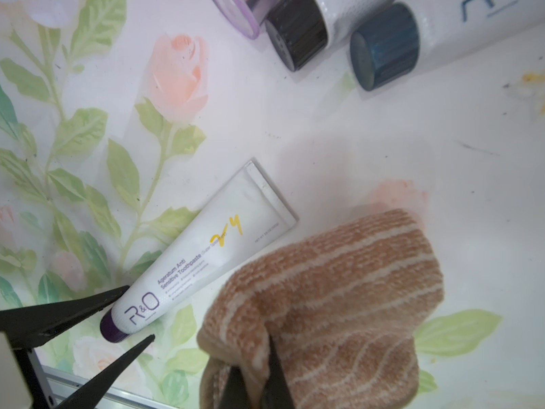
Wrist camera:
Question: What distance is the spot at pixel (248, 40) from the camera at? Reply in plain English.
Answer: Roughly 0.134 metres from the viewpoint.

Question: Do you think the spot at pixel (307, 140) or the spot at pixel (135, 259) is closer to the camera? Reply in plain English.
Answer: That would be the spot at pixel (307, 140).

Question: Work out how far the spot at pixel (485, 379) is from the camera's viewpoint. Reply in plain English.
Answer: Around 0.164 metres.

Question: What's the z-distance of the spot at pixel (74, 180) from the camera? Reply in plain English.
Answer: Somewhere near 0.177 metres.

Question: How far from the camera would you say the spot at pixel (193, 186) is? Reply in plain English.
Answer: About 0.162 metres from the camera.

